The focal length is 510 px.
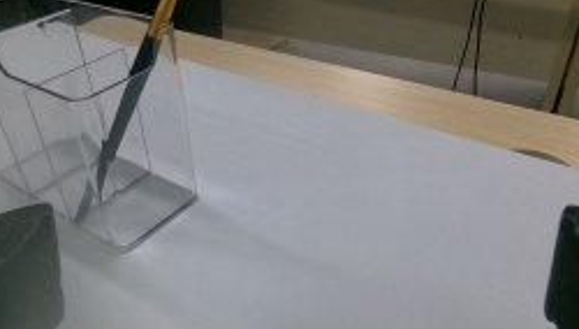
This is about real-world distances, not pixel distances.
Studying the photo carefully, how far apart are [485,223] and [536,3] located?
123.7cm

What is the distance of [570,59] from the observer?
1335mm

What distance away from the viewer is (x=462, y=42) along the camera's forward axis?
4.676 feet

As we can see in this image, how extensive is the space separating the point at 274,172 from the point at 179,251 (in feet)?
0.265

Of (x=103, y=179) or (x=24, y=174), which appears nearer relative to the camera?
(x=103, y=179)

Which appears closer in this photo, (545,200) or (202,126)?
(545,200)

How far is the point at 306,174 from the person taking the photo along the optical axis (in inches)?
11.84

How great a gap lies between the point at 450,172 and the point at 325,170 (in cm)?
7.2

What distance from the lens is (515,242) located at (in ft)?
0.822

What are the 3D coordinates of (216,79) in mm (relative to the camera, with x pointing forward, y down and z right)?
(415, -69, -61)

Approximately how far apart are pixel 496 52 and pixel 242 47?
107.6 cm

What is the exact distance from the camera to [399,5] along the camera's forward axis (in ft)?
4.769

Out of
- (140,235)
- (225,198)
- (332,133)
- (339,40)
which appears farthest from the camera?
(339,40)

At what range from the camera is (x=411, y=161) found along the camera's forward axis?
31.0 cm

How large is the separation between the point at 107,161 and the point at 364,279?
130mm

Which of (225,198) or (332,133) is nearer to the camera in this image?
(225,198)

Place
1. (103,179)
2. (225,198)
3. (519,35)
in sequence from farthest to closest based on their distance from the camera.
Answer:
1. (519,35)
2. (225,198)
3. (103,179)

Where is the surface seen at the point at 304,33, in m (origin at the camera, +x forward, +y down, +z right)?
(1.642, -0.418, 0.045)

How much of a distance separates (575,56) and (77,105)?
140.3 cm

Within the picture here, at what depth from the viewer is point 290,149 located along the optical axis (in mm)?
325

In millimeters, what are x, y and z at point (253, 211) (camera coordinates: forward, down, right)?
(274, 26, -20)

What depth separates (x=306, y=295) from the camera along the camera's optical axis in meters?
0.225

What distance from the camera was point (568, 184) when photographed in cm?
28.7
